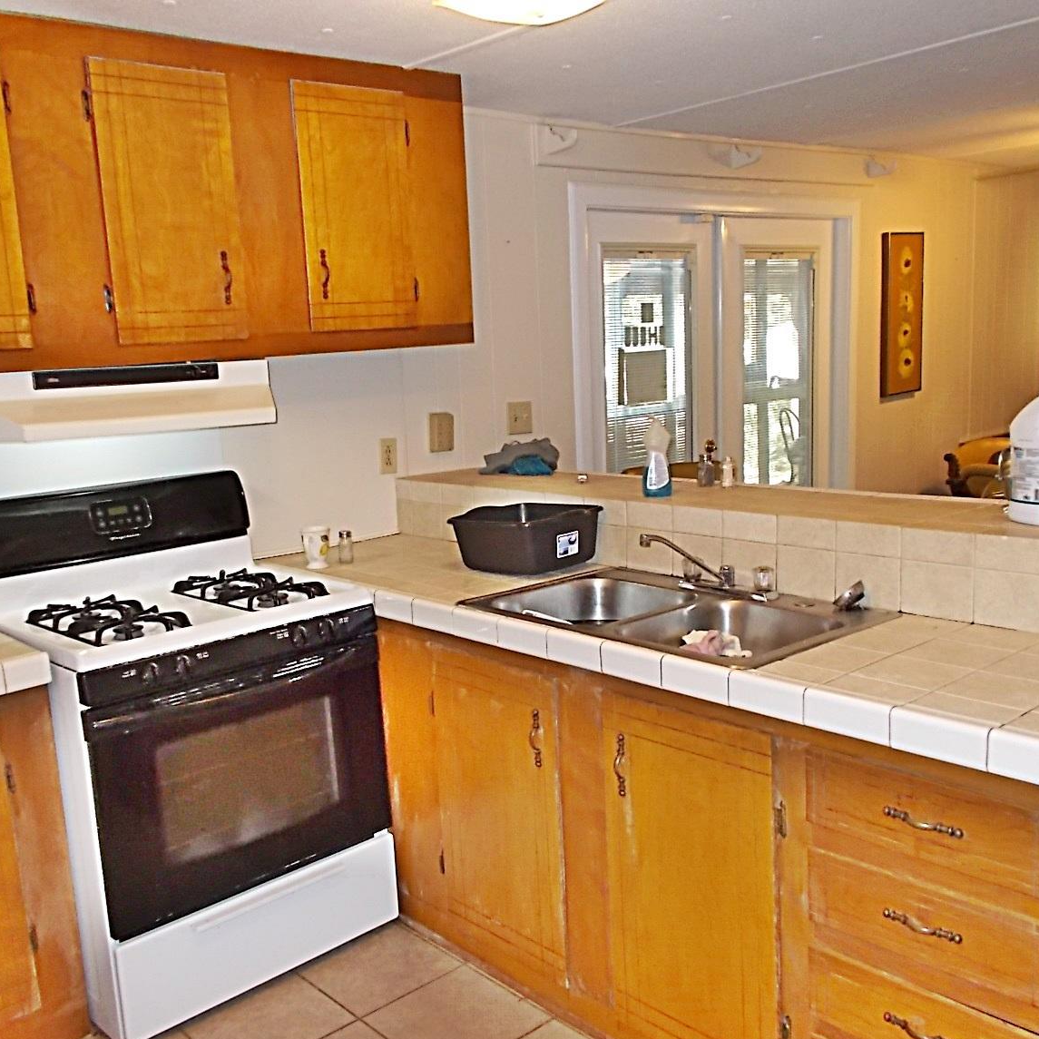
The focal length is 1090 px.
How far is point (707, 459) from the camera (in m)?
3.049
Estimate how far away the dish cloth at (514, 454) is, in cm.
360.7
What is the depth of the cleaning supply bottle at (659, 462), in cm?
291.2
